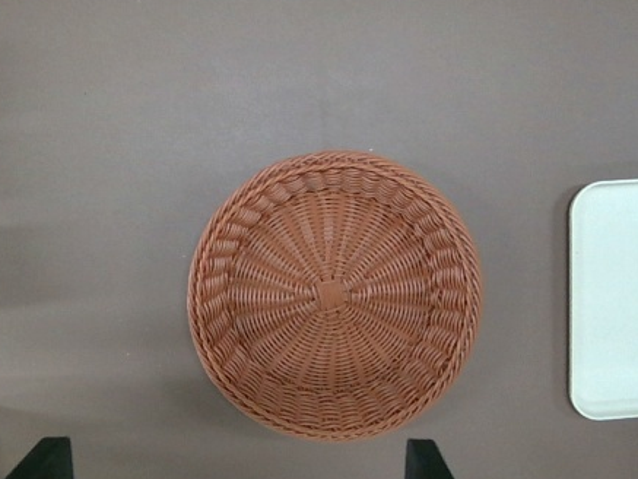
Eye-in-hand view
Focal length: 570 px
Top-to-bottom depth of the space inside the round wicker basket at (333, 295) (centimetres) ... 4.3
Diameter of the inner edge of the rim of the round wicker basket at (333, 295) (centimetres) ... 27.3
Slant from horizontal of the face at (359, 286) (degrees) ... 1
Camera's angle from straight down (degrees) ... 6
